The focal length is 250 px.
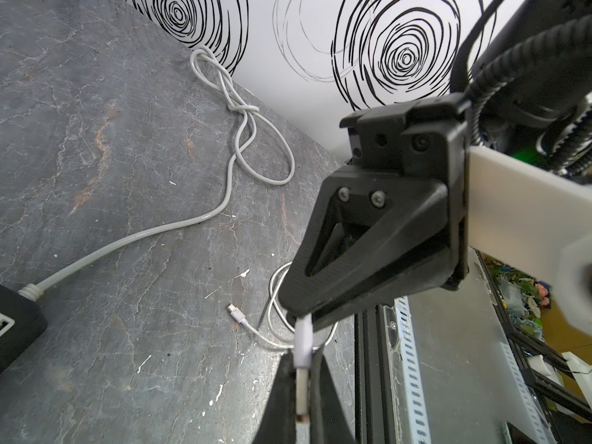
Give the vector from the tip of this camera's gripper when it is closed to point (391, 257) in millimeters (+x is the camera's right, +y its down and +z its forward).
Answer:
(38, -37, 9)

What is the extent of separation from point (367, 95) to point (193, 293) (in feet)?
1.828

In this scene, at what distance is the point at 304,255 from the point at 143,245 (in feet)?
0.773

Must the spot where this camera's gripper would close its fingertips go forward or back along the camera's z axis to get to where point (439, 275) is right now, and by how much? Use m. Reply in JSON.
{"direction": "forward", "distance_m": 0.026}

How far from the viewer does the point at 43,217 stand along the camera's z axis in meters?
0.243

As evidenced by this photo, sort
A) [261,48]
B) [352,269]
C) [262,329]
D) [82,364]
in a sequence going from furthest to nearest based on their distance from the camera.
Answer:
1. [261,48]
2. [262,329]
3. [82,364]
4. [352,269]

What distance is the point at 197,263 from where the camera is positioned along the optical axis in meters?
0.299

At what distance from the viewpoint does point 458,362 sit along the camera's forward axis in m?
0.462

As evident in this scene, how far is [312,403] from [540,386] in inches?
32.47

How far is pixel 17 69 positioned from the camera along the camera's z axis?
0.309 metres

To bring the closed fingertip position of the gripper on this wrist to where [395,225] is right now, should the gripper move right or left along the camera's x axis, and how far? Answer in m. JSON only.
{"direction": "right", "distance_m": 0.039}

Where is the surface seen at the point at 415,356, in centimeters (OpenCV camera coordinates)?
(19.9, 21.1, 40.7)

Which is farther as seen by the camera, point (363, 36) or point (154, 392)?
point (363, 36)

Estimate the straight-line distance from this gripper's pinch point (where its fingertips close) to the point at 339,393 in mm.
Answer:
265

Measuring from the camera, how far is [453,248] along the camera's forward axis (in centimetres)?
11.9

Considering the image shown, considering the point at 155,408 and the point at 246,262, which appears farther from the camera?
the point at 246,262

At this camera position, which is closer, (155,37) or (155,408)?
(155,408)

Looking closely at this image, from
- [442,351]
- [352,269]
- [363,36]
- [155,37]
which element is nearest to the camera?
[352,269]

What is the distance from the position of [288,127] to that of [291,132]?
0.017 meters

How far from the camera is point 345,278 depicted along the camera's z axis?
0.099 m

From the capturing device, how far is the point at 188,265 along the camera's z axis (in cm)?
29.3

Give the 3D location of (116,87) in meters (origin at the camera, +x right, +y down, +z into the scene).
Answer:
(-0.264, -0.185, 0.374)

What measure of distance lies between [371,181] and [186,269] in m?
0.243

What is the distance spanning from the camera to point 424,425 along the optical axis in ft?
1.135

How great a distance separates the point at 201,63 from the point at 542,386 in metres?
1.024

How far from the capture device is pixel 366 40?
529 mm

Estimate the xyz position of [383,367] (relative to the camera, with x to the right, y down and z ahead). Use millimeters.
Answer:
(129, 201, 362)
